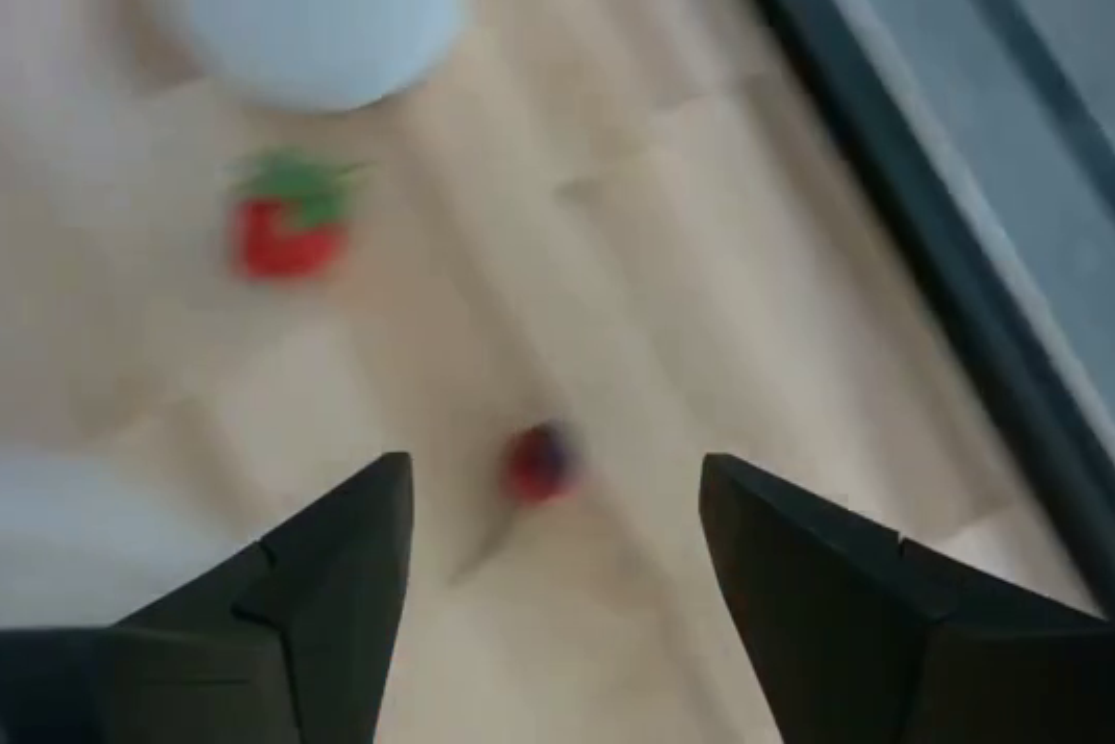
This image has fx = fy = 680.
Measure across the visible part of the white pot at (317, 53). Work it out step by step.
Actual size ≈ 8.5 cm
Opposite edges: (194, 52), (444, 52)
Apparent size = 444 - 194 = 250 px
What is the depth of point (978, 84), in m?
0.254
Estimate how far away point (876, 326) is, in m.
0.236
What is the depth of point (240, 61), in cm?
20.5
